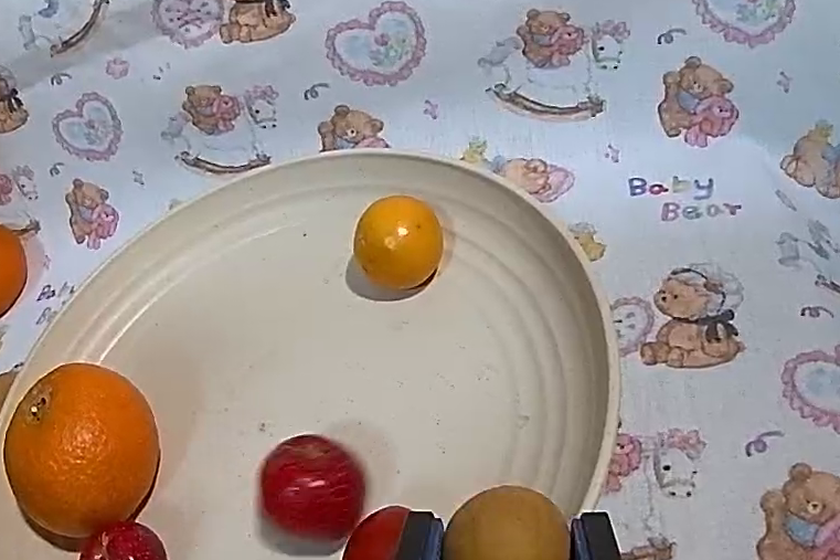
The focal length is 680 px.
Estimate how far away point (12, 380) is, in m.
0.202
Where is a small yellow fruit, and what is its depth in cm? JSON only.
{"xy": [503, 537], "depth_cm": 11.1}
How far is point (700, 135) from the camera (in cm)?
23.7
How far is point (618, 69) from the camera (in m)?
0.229
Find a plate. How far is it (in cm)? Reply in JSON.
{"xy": [240, 313], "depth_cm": 21.4}
